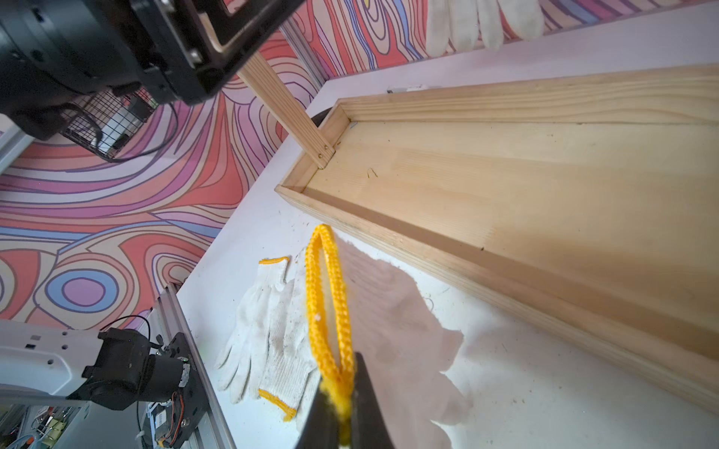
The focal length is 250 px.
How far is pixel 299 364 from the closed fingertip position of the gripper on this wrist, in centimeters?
27.8

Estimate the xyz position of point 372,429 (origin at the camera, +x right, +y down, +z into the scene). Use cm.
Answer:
(0.6, 4.7, 6.2)

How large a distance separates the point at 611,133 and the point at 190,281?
78.9cm

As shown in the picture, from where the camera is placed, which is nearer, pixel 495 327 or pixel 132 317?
pixel 495 327

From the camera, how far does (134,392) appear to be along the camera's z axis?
1.239ft

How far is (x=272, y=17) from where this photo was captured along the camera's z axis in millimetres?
153

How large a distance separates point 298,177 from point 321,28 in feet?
1.429

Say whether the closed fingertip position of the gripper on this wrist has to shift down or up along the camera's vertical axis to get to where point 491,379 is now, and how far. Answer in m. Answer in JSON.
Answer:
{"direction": "down", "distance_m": 0.080}

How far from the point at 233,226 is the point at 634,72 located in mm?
709

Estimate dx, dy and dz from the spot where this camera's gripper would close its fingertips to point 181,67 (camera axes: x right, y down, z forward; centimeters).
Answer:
(-9.5, -13.4, 4.8)

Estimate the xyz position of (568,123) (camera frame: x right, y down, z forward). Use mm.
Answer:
(262, -111, 298)

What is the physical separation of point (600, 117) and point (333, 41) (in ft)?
2.064

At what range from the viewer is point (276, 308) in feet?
1.317

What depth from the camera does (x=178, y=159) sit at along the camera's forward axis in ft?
2.072

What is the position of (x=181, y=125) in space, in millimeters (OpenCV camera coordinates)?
(-408, -225, 618)

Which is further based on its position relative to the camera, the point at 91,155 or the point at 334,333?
the point at 91,155

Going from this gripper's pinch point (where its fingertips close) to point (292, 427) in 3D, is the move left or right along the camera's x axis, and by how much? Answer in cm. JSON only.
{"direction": "left", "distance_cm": 6.7}

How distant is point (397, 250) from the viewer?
303 millimetres

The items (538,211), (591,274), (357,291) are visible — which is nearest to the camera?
(357,291)

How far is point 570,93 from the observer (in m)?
0.274

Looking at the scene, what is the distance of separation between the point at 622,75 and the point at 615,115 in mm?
37

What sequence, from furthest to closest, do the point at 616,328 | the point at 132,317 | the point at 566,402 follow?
the point at 132,317
the point at 566,402
the point at 616,328

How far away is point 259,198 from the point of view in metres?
0.637

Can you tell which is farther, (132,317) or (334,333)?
(132,317)

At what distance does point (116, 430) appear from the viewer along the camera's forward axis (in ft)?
1.589

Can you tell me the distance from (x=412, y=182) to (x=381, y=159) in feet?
0.300

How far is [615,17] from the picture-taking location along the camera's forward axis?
1.180 feet
